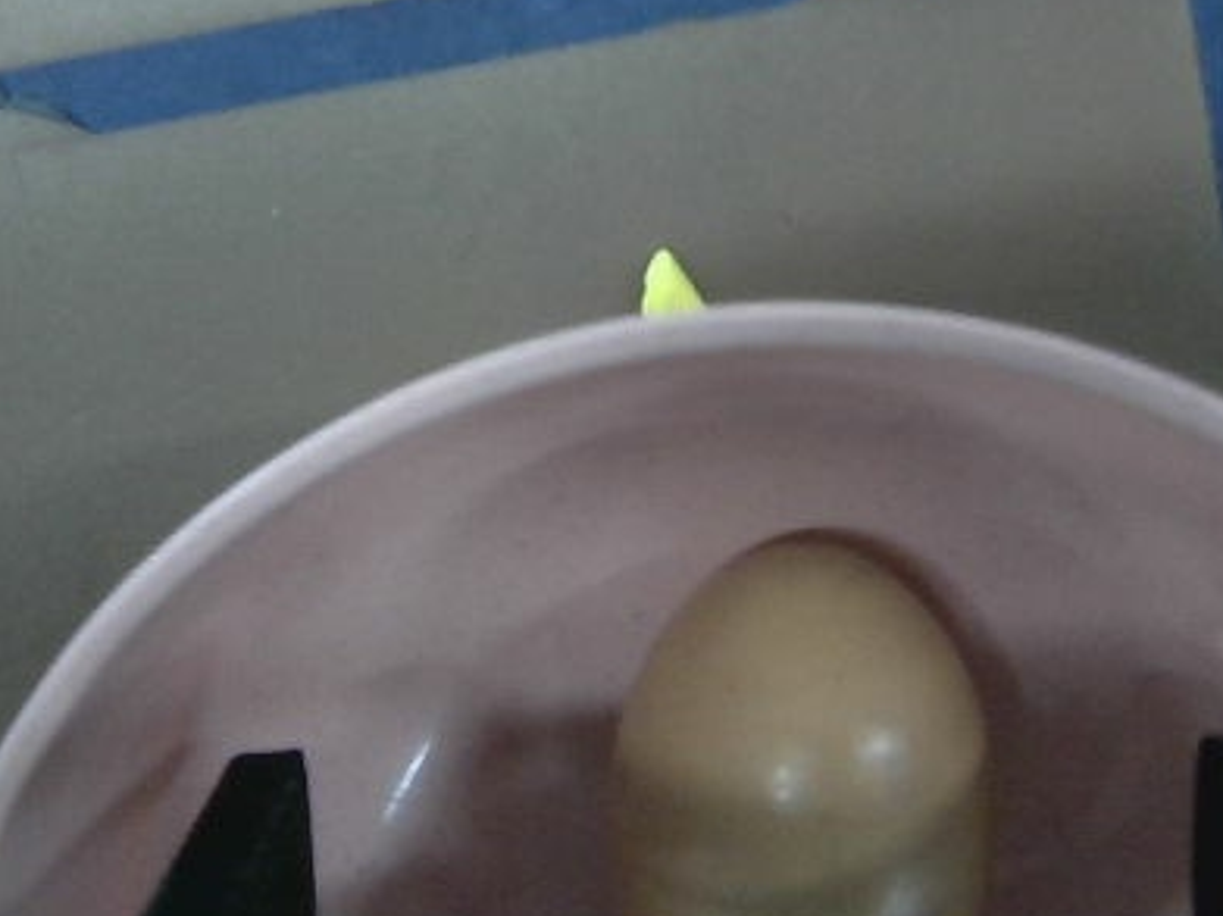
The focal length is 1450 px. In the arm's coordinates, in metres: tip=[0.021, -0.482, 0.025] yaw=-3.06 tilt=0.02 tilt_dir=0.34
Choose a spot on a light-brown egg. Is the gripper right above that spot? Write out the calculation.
Light-brown egg: pixel (799, 745)
Going straight down, the gripper lands at: (742, 783)
Offset right in the image ≈ 0.006 m
Offset up in the image ≈ 0.007 m
Image right, in the arm's axes = (cos(yaw), sin(yaw)) = (cos(-3.06), sin(-3.06)) = (-0.997, -0.082)
Image up, in the arm's axes = (-sin(yaw), cos(yaw)) = (0.082, -0.997)
Move = offset right × image right + offset up × image up = 0.006 × (-0.997, -0.082) + 0.007 × (0.082, -0.997) = (-0.005, -0.007) m
New position = tip + move = (0.021, -0.482) + (-0.005, -0.007) = (0.016, -0.489) m
Distance to move = √((-0.005)² + (-0.007)²) = 0.009 m
Lined up (within 0.02 m)? 0.009 < 0.02, so yes
